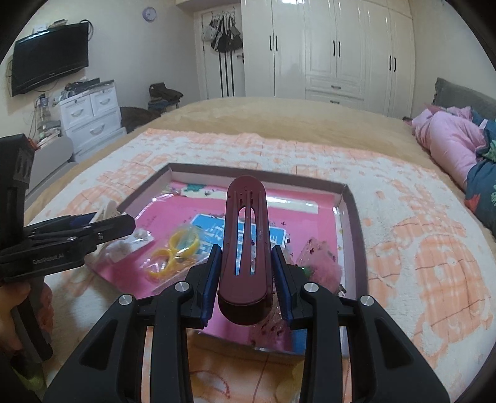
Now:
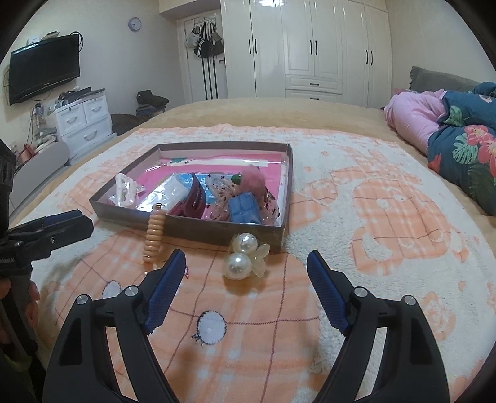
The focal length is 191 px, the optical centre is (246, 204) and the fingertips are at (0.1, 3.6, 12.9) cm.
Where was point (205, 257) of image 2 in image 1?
[249, 370]
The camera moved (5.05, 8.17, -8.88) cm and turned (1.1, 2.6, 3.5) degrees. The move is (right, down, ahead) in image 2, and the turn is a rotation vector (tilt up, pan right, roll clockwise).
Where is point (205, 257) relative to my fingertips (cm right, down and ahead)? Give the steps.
Same point in image 1: (249, 370)
Lens distortion: too large to triangulate
Estimated depth ≈ 19.6 cm
Right of the camera ≈ -4.4 cm
Down from the camera ≈ 5.8 cm
Offset = (right, down, depth) − fingertips = (-4.4, 5.8, 19.6) − (0.1, 3.6, 12.9) = (-4.5, 2.2, 6.7) cm
Between the fingers? no
